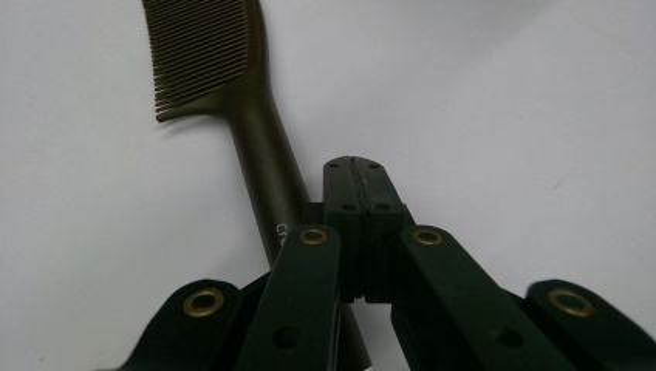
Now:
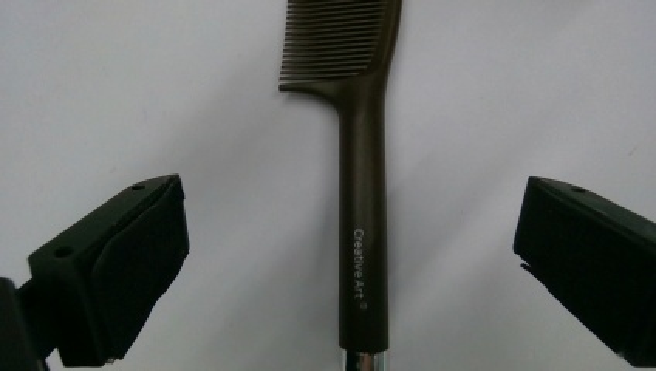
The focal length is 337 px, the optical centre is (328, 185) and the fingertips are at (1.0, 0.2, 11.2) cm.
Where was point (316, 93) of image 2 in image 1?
[198, 111]
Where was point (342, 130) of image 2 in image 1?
[236, 137]
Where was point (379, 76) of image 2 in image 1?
[259, 72]
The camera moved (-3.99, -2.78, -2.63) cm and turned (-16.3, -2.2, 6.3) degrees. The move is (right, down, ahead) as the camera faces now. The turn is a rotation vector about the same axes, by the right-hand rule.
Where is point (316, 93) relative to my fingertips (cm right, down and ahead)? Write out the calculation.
In image 1: (198, 111)
Lens distortion: small
With the camera's turn undone = (198, 111) rotated by (16.3, 2.2, -6.3) degrees = (186, 19)
Shift in x = 186 - 316 = -130 px
Pixels from centre = 186 - 328 = -142 px
Depth = (focal length * move right - pixels from centre * move ahead) / shift = (337 * (-3.99) - (-142) * (-2.63)) / (-130) = (-1344.63 - 373.46) / (-130) = -1718.09 / (-130) = 13.2 cm
Right of the camera = (x - centre x) * depth / focal length = (316 - 328) * 13.2 / 337 = -0.5 cm
Down from the camera = (y - centre y) * depth / focal length = (93 - 185) * 13.2 / 337 = -3.6 cm
Offset = (right, down, depth) - fingertips = (-0.5, -3.6, 13.2) - (1.0, 0.2, 11.2) = (-1.5, -3.8, 2.0) cm
Is that point where the fingertips would close? no
